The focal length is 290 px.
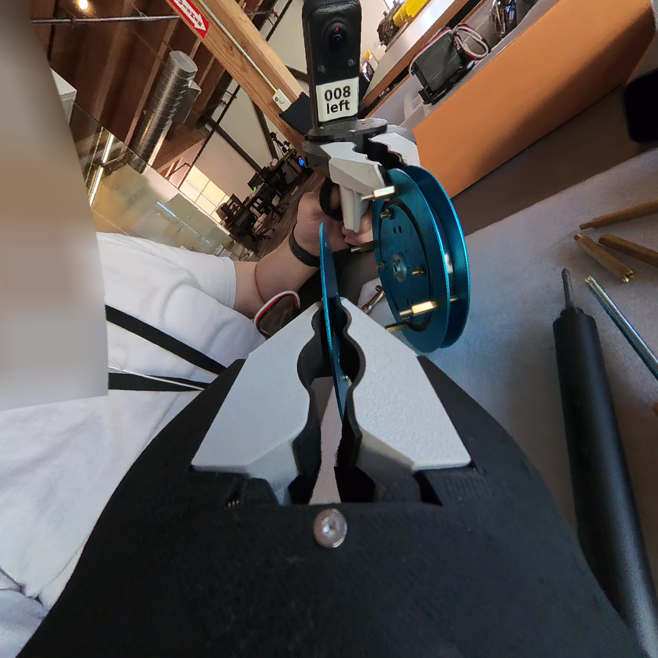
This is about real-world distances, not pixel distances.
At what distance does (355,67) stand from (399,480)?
0.32 meters

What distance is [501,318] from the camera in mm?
184

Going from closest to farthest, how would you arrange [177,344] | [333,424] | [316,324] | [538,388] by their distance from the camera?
1. [316,324]
2. [538,388]
3. [333,424]
4. [177,344]

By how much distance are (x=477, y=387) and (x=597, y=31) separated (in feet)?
0.95

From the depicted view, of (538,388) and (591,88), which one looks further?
(591,88)

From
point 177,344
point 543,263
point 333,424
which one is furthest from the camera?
point 177,344

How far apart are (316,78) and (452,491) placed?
311mm

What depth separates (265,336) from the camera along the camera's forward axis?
1.438 feet

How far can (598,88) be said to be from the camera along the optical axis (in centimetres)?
23.9

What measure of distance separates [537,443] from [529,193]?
0.21 metres

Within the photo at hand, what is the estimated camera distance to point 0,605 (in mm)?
201

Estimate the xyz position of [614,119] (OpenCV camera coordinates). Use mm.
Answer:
(222, -163, 220)

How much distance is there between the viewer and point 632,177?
17.7cm

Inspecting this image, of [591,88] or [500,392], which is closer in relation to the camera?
[500,392]

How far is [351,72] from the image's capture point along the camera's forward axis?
0.813 ft

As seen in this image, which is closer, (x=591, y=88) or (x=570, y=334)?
(x=570, y=334)

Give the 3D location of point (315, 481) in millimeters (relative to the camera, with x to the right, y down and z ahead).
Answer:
(-10, 114, 216)

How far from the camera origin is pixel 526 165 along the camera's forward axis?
0.864 feet

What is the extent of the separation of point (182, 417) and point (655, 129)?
0.31 meters

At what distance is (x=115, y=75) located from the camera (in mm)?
4569

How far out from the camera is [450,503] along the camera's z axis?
5.7 centimetres

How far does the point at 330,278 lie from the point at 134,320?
281mm

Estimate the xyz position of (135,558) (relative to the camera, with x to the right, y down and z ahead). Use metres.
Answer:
(-0.033, 0.039, 0.050)
